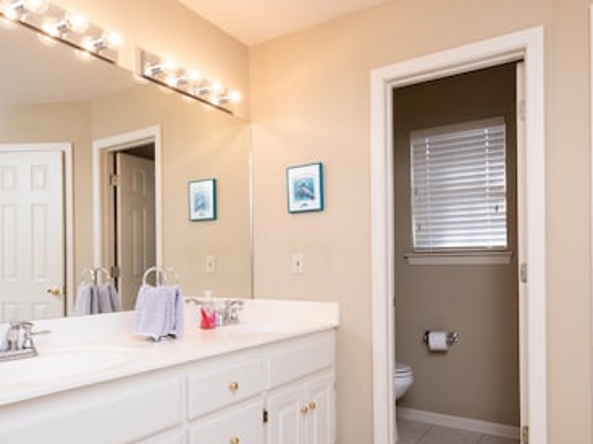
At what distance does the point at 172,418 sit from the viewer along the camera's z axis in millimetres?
1408

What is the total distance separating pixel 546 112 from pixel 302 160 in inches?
45.6

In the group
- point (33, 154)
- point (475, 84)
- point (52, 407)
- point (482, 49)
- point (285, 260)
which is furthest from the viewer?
point (475, 84)

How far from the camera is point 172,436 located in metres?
1.41

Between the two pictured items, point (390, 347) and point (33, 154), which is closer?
point (33, 154)

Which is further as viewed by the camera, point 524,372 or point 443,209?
point 443,209

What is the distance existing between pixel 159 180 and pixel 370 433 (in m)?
1.65

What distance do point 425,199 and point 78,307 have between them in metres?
2.33

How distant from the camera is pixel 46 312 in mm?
1715

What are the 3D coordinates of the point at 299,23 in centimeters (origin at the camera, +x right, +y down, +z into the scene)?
(1, -106, 261)

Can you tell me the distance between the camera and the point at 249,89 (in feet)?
9.24

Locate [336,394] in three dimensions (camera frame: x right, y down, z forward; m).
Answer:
(0.21, 0.91, 2.36)

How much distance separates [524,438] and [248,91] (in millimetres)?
2300

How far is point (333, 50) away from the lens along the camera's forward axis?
2546 millimetres

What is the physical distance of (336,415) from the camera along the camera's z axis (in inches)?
92.4

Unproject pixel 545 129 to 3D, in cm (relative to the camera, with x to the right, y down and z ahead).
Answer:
(100, -36, 195)

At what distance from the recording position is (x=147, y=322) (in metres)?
1.83

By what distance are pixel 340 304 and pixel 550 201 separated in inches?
41.6

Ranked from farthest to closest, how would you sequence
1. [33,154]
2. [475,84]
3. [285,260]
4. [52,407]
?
[475,84] → [285,260] → [33,154] → [52,407]

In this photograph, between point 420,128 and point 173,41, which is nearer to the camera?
point 173,41

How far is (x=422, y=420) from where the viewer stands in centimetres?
314

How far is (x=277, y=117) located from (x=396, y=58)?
0.71 metres

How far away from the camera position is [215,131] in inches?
102
